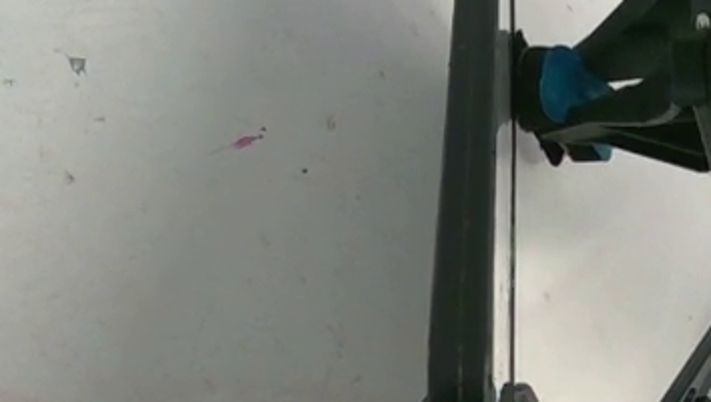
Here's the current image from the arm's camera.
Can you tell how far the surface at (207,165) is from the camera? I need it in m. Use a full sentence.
From where the picture was taken, the surface at (207,165) is about 0.264 m away.
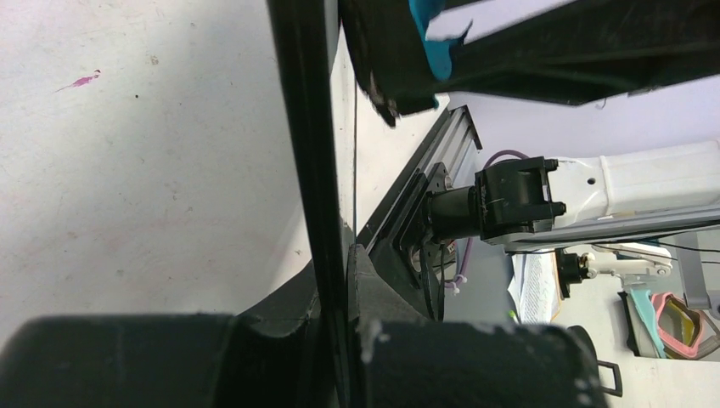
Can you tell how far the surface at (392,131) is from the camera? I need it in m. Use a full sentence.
From where the picture was taken, the surface at (392,131) is about 0.441 m away.
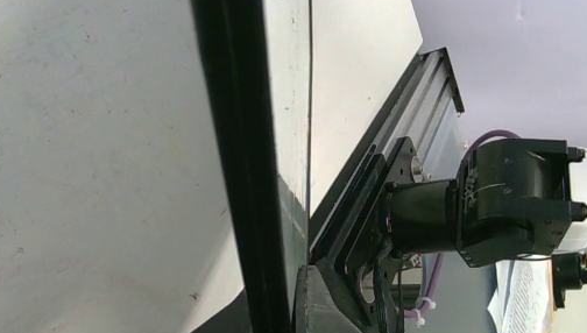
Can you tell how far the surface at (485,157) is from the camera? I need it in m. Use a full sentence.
From where the picture was taken, the surface at (485,157) is about 0.373 m away.
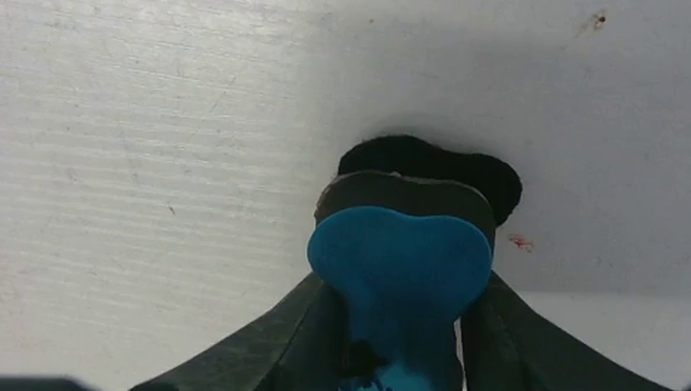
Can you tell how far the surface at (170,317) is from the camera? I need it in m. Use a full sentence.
From where the picture was taken, the surface at (170,317) is about 0.170 m away.
